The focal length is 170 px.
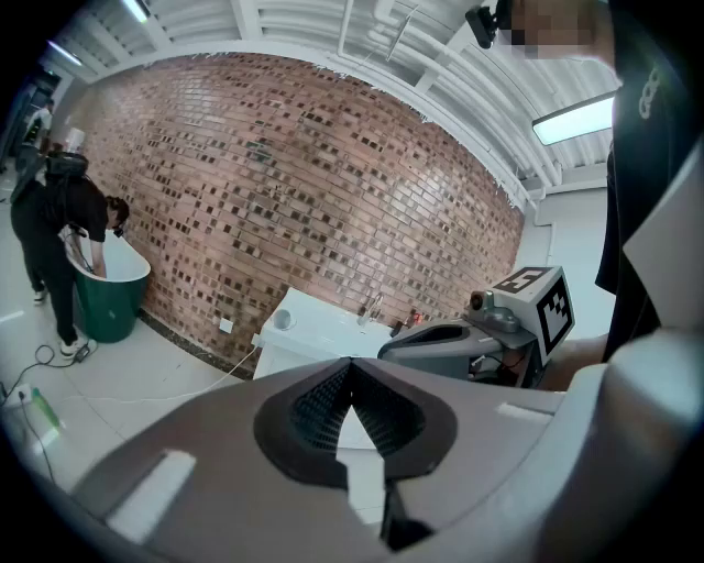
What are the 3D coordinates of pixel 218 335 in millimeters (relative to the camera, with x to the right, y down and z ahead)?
(-955, 399, 954)

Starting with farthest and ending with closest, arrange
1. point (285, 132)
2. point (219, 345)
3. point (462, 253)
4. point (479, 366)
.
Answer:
point (462, 253) > point (219, 345) > point (285, 132) > point (479, 366)

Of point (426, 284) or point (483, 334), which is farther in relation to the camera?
point (426, 284)

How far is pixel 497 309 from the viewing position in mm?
132

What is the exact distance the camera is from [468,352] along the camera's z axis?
0.362 feet

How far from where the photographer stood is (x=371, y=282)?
1.10 metres

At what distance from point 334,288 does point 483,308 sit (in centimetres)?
94.5

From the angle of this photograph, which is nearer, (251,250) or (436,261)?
(251,250)

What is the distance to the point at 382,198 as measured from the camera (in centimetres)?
101.5

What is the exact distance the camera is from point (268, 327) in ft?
1.73

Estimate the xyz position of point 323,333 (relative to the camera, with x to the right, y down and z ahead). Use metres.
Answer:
(-0.147, 0.268, 0.793)

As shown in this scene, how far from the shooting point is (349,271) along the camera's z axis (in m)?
1.05

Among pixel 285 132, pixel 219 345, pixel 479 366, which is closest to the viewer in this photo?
pixel 479 366

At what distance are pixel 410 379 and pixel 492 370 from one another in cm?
9.9

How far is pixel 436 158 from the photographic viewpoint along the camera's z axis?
104.3 centimetres

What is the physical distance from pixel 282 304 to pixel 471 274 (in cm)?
147.8

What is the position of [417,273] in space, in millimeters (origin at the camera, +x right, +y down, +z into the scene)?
(461, -46, 1158)

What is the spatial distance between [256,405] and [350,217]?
1.04m

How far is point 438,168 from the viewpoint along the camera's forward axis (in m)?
1.06

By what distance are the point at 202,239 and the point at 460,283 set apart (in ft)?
6.32

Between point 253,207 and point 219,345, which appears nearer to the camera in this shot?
point 253,207

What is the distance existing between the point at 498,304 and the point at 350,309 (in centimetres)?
99.7

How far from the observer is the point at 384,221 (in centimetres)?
104.4
